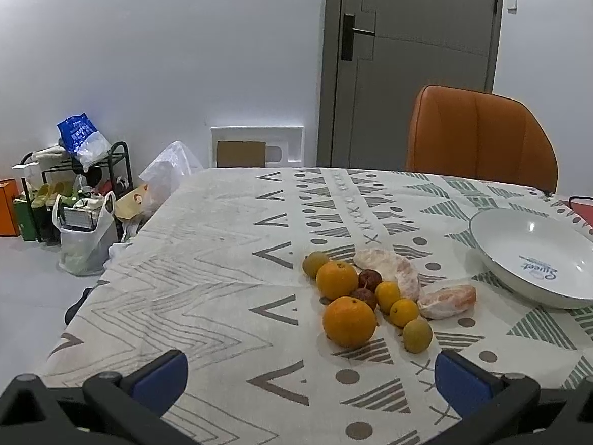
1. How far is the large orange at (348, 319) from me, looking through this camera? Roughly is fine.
Roughly 29 cm.
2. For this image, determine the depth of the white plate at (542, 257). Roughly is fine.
Roughly 43 cm.
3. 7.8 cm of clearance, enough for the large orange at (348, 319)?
Yes.
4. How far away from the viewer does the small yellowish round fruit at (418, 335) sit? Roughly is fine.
Roughly 29 cm.
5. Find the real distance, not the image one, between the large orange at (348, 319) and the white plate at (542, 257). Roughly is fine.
Roughly 31 cm.
